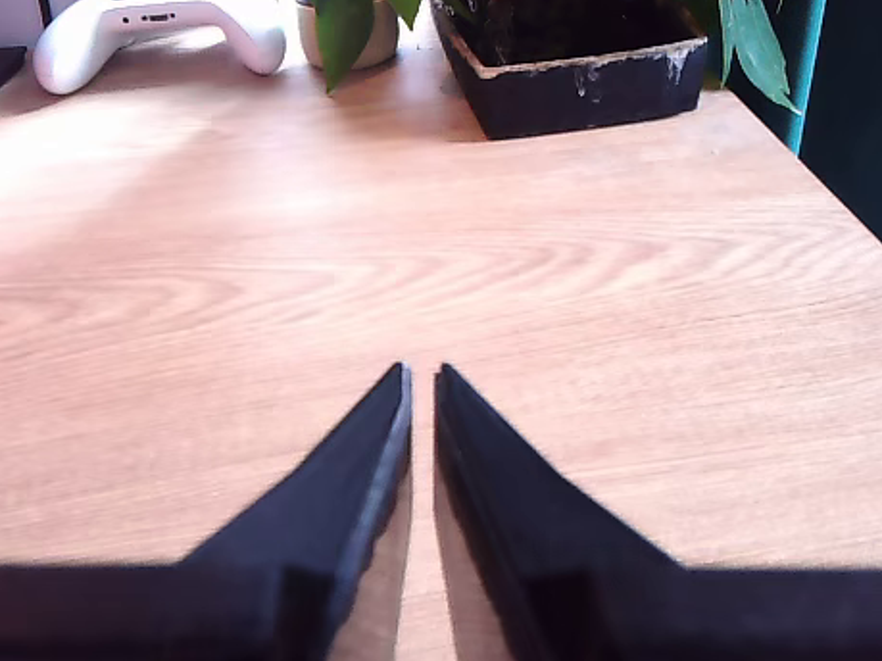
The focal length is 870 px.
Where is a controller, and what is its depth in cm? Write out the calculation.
Pixel: (116, 18)
Opposite edges: (40, 37), (277, 15)
Span in pixels = √((277 - 40)² + (37 - 15)²) = 238 px
Actual span ≈ 14.7 cm
Depth = focal length · actual span / span in pixels = 870 · 14.7 / 238 = 53.7 cm
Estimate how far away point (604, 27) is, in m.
0.509
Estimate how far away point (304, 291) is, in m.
0.359
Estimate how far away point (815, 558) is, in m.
0.239
